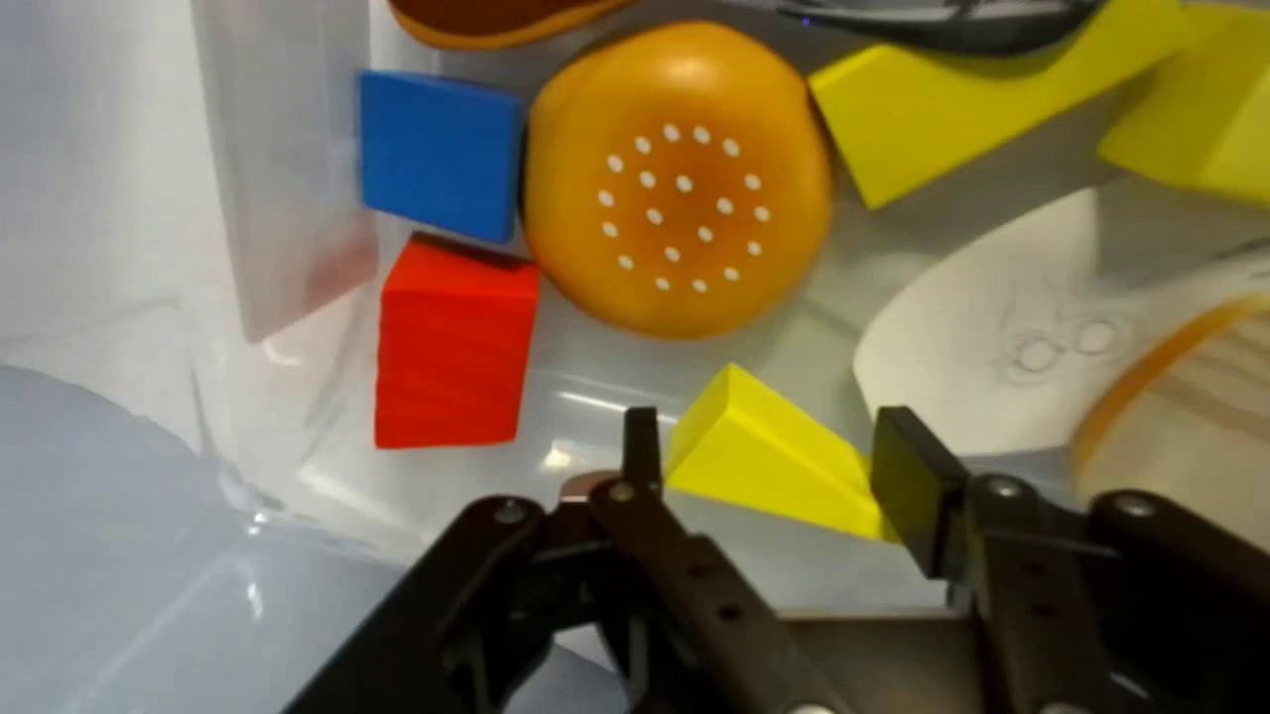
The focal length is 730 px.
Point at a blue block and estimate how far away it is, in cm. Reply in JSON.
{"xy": [441, 153], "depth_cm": 16.2}
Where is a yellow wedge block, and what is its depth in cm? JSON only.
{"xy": [775, 456], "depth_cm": 16.0}
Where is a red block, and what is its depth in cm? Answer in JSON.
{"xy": [456, 349], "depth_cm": 17.7}
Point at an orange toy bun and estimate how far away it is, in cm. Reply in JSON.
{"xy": [681, 178], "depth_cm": 15.4}
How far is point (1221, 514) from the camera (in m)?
0.188
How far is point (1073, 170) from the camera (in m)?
0.159
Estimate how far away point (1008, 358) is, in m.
0.184
